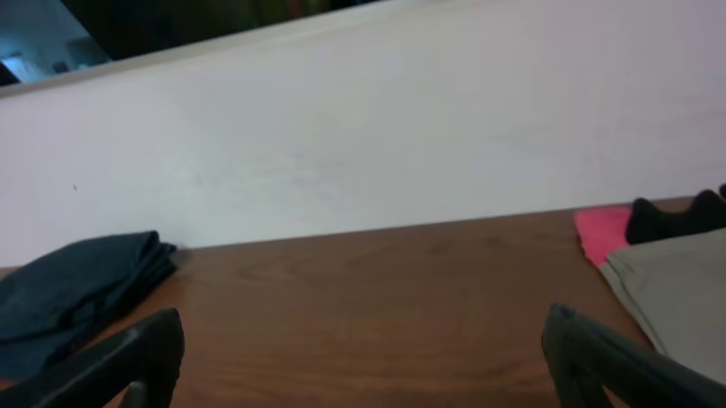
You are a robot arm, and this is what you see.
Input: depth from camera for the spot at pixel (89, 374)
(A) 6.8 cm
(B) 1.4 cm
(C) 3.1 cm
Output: A
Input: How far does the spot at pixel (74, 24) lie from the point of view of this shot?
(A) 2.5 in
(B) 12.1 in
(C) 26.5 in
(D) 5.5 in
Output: C
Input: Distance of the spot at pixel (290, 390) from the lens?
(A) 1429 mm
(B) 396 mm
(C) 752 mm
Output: B
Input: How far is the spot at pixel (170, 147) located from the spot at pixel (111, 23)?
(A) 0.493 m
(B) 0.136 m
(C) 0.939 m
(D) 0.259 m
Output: D
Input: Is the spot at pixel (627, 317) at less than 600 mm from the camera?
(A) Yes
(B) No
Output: A
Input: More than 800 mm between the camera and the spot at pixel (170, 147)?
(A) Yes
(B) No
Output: B
